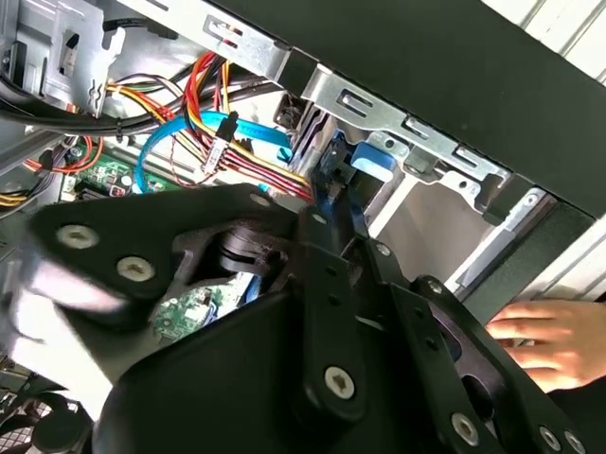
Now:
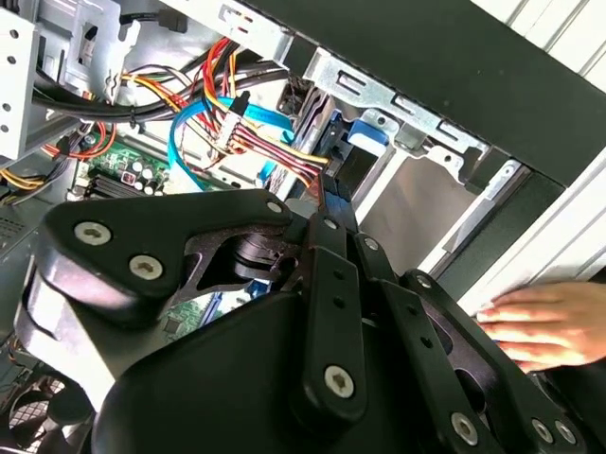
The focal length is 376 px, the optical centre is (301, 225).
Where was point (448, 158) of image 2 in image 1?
[463, 184]
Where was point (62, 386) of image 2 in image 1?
[49, 409]
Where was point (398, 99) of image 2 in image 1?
[409, 122]
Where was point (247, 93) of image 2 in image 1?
[235, 113]
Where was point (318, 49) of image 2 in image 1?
[319, 66]
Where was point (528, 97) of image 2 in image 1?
[559, 120]
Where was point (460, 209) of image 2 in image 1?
[476, 240]
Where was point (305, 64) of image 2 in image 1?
[303, 82]
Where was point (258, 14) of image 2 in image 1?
[249, 26]
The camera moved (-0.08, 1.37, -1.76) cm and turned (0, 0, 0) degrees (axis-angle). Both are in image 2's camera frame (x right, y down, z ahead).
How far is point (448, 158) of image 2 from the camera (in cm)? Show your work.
In image 1: (463, 184)
Lens distortion: small
Corrected for the turn = (463, 184) rotated by (0, 0, 0) degrees = (463, 184)
Disparity in y = 184 - 158 = 26 px
Pixels from centre = 184 - 225 = -41 px
Depth = (focal length * move down - pixels from centre * move ahead) / disparity = (376 * 1.37 - (-41) * (-1.76)) / 26 = (515.12 - 72.16) / 26 = 442.96 / 26 = 17.0 cm
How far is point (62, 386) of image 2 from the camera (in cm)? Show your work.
In image 1: (49, 409)
Lens distortion: small
Corrected for the turn = (49, 409) rotated by (0, 0, 0) degrees = (49, 409)
Disparity in y = 409 - 386 = 23 px
Pixels from centre = 409 - 225 = 184 px
Depth = (focal length * move down - pixels from centre * move ahead) / disparity = (376 * 1.37 - 184 * (-1.76)) / 23 = (515.12 - (-323.84)) / 23 = 838.96 / 23 = 36.5 cm
